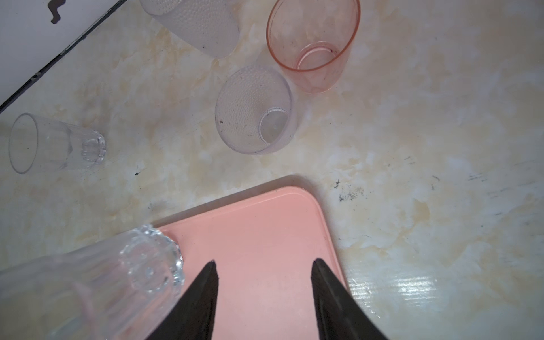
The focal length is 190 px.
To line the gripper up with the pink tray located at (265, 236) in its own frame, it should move 0.1 inches right and 3.8 inches down.
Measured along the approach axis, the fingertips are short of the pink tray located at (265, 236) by 4.3 inches.
